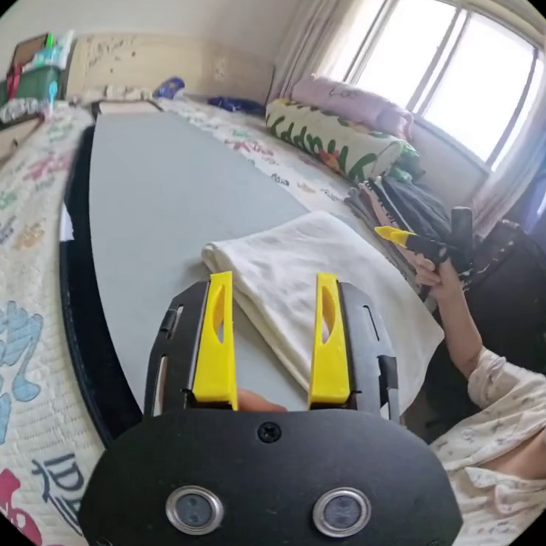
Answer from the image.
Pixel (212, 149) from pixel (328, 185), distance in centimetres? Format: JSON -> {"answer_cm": 52}
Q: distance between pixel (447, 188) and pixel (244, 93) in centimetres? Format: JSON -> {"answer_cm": 240}
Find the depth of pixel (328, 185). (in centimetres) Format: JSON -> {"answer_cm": 87}
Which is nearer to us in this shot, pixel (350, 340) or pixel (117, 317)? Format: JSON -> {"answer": "pixel (350, 340)"}
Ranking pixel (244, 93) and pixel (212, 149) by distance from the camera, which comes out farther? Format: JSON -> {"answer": "pixel (244, 93)"}
